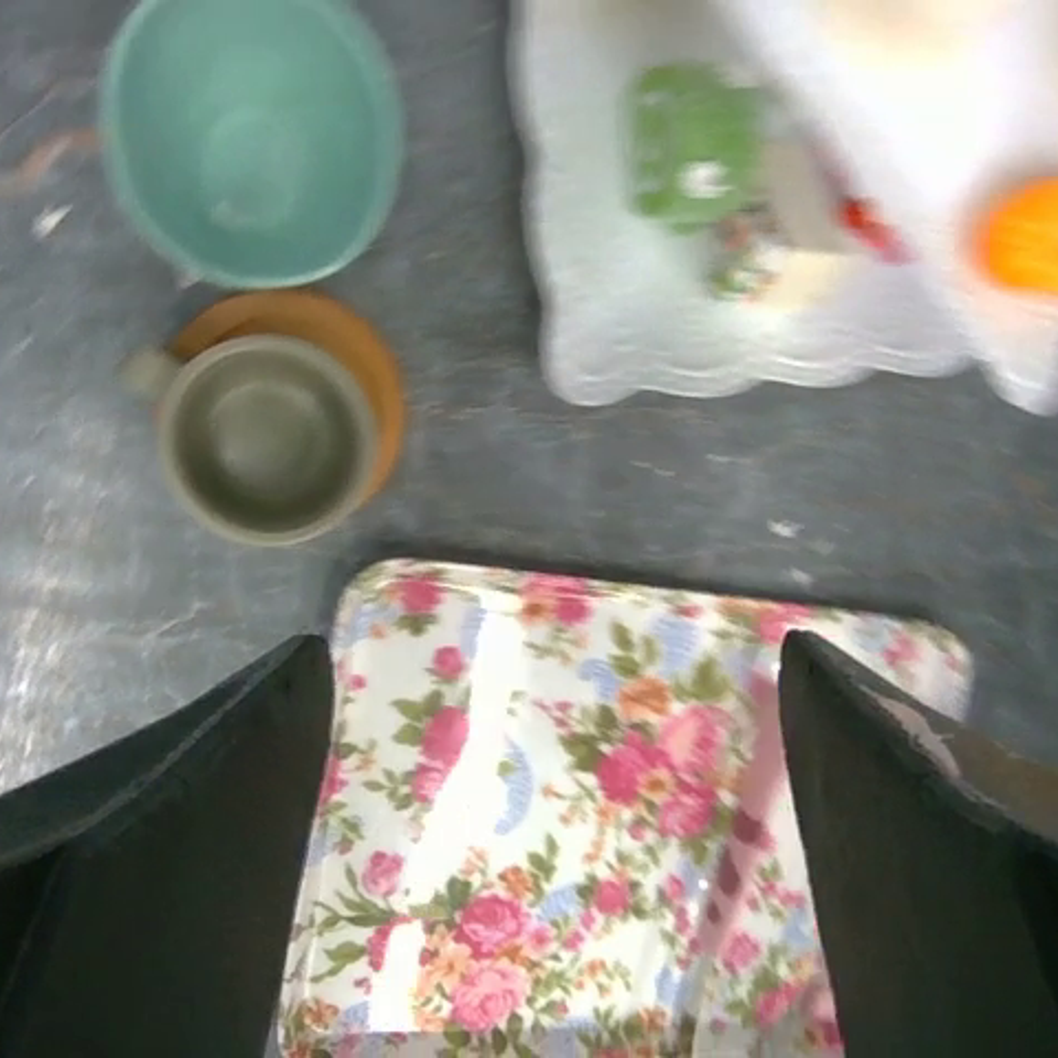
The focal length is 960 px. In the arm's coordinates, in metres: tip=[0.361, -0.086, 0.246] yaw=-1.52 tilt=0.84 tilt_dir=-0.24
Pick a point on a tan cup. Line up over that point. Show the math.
Tan cup: pixel (265, 413)
Spot straight below the gripper: (370, 529)
Gap right in the picture ≈ -0.038 m
Gap up in the picture ≈ 0.045 m
Picture right, in the arm's axes = (cos(yaw), sin(yaw)) = (cos(-1.52), sin(-1.52)) = (0.051, -0.999)
Picture up, in the arm's axes = (-sin(yaw), cos(yaw)) = (0.999, 0.051)
Move = gap right · picture right + gap up · picture up = -0.038 · (0.051, -0.999) + 0.045 · (0.999, 0.051) = (0.043, 0.040) m
Target = tip + move = (0.361, -0.086) + (0.043, 0.040) = (0.404, -0.046) m
Length of the move = √(0.043² + 0.040²) = 0.059 m
Already lined up (within 0.02 m)? 0.059 ≥ 0.02, so no
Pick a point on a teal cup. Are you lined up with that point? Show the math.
Teal cup: pixel (254, 137)
Spot straight below the gripper: (370, 529)
Gap right in the picture ≈ -0.039 m
Gap up in the picture ≈ 0.144 m
Picture right, in the arm's axes = (cos(yaw), sin(yaw)) = (cos(-1.52), sin(-1.52)) = (0.051, -0.999)
Picture up, in the arm's axes = (-sin(yaw), cos(yaw)) = (0.999, 0.051)
Move = gap right · picture right + gap up · picture up = -0.039 · (0.051, -0.999) + 0.144 · (0.999, 0.051) = (0.142, 0.046) m
Target = tip + move = (0.361, -0.086) + (0.142, 0.046) = (0.503, -0.040) m
Length of the move = √(0.142² + 0.046²) = 0.149 m
Lined up (within 0.02 m)? 0.149 ≥ 0.02, so no
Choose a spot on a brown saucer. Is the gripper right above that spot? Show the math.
Brown saucer: pixel (298, 314)
Spot straight below the gripper: (370, 529)
Gap right in the picture ≈ -0.025 m
Gap up in the picture ≈ 0.081 m
Picture right, in the arm's axes = (cos(yaw), sin(yaw)) = (cos(-1.52), sin(-1.52)) = (0.051, -0.999)
Picture up, in the arm's axes = (-sin(yaw), cos(yaw)) = (0.999, 0.051)
Move = gap right · picture right + gap up · picture up = -0.025 · (0.051, -0.999) + 0.081 · (0.999, 0.051) = (0.080, 0.029) m
Target = tip + move = (0.361, -0.086) + (0.080, 0.029) = (0.441, -0.057) m
Length of the move = √(0.080² + 0.029²) = 0.085 m
Lined up (within 0.02 m)? 0.085 ≥ 0.02, so no
